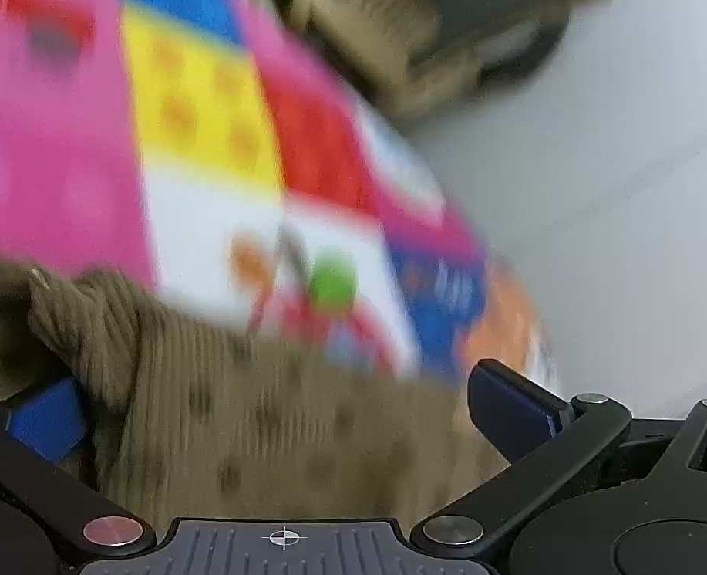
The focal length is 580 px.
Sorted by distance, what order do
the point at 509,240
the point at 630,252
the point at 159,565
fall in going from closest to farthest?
1. the point at 159,565
2. the point at 630,252
3. the point at 509,240

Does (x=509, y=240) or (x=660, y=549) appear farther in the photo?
(x=509, y=240)

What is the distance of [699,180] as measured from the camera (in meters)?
0.840

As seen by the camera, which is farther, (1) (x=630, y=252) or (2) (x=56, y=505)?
(1) (x=630, y=252)

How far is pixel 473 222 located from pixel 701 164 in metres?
0.475

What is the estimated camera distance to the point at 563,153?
104.3cm

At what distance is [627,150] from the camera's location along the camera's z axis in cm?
95.0

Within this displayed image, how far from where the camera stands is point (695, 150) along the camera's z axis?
0.856 m

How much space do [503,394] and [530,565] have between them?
2.63 inches

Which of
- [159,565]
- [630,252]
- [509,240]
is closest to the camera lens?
[159,565]

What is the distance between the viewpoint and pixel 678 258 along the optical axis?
0.833m

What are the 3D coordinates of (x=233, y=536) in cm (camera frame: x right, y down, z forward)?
(-1.3, 2.9, 6.2)

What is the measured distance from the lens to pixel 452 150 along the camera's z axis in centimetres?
123.6

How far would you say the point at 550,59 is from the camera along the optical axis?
1119 millimetres

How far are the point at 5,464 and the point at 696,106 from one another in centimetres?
109.9

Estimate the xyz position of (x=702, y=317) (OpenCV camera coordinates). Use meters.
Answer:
(0.546, 0.061, 0.779)

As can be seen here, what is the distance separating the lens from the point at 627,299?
87.6 cm

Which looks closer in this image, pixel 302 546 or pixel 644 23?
pixel 302 546

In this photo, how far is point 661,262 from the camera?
85.4 cm

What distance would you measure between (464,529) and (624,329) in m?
0.906

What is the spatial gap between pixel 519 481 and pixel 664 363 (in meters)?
0.868

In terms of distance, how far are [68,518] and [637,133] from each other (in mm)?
1089

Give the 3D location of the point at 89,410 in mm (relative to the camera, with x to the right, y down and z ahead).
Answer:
(-60, 30, 122)
